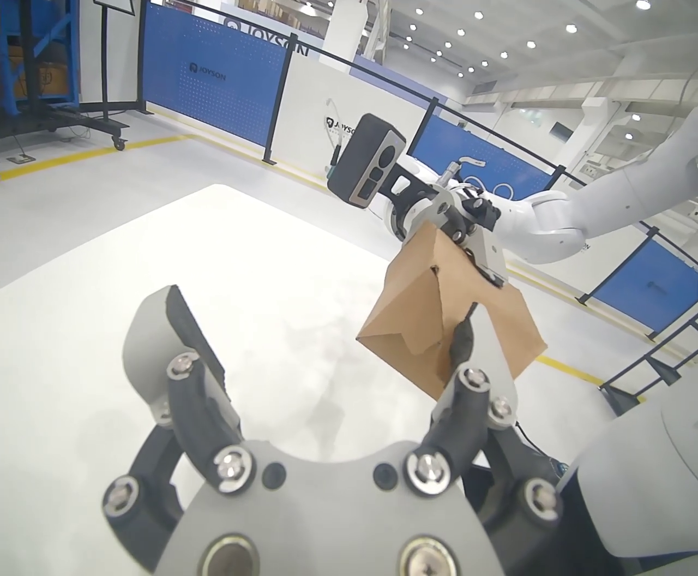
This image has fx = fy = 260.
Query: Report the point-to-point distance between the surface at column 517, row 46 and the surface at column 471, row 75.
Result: roughly 1.08 m
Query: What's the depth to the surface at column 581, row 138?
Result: roughly 3.88 m
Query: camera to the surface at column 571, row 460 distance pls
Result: roughly 1.23 m
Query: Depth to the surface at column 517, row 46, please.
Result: roughly 4.28 m
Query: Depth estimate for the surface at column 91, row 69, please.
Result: roughly 2.02 m
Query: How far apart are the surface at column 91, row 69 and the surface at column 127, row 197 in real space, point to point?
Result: roughly 1.72 m
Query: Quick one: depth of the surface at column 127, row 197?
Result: roughly 1.51 m
